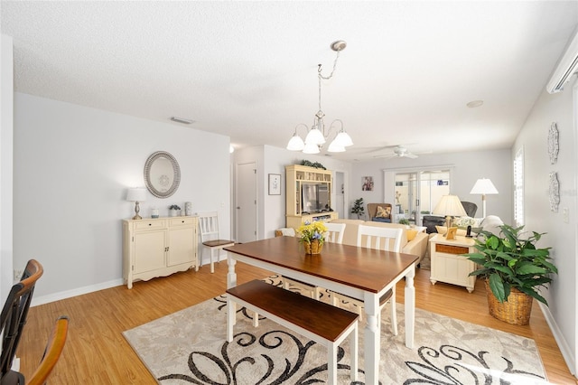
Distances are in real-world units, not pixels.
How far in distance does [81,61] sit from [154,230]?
7.48 ft

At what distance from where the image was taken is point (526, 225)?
354 centimetres

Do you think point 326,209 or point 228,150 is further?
point 326,209

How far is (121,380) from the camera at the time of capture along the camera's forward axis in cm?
181

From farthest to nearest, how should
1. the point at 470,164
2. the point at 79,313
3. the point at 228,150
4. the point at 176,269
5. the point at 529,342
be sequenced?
1. the point at 470,164
2. the point at 228,150
3. the point at 176,269
4. the point at 79,313
5. the point at 529,342

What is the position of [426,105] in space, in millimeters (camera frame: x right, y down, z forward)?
(1755, -1111, 3238)

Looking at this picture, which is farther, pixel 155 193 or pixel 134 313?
pixel 155 193

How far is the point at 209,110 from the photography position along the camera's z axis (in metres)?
3.44

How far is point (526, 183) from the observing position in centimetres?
372

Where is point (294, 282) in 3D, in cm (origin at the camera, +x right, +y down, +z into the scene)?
(6, 91, 257)

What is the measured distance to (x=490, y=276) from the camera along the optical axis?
2.56 m

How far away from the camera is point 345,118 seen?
3752 millimetres

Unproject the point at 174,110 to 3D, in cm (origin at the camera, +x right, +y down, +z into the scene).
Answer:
(-155, -111, 345)

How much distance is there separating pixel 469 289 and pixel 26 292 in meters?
4.21

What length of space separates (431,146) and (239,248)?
558 cm

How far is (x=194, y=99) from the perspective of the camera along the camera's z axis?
305 cm

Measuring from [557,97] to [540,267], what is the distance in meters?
1.55

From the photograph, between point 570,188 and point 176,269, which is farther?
point 176,269

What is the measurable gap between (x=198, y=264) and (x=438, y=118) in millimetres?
4490

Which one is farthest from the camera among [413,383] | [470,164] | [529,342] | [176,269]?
[470,164]

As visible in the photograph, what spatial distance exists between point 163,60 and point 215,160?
2.71 metres

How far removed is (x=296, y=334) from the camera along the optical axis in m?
2.35

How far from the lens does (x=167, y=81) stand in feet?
8.44
